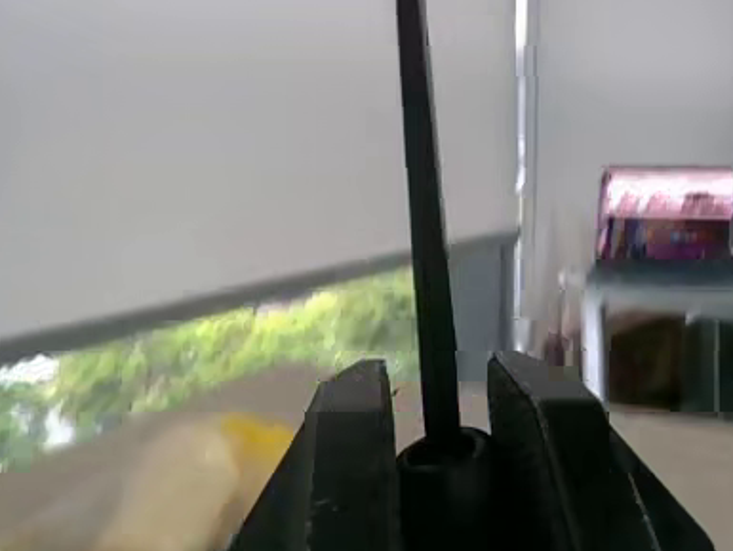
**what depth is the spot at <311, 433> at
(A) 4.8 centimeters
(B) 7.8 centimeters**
B

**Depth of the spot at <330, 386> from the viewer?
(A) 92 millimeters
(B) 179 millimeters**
A

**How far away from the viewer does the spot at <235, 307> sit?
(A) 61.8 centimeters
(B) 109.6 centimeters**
B

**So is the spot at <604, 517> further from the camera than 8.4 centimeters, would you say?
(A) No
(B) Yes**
A

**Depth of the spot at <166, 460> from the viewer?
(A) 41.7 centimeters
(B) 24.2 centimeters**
A

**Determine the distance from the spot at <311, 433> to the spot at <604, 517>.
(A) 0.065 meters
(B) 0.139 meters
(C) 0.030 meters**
C

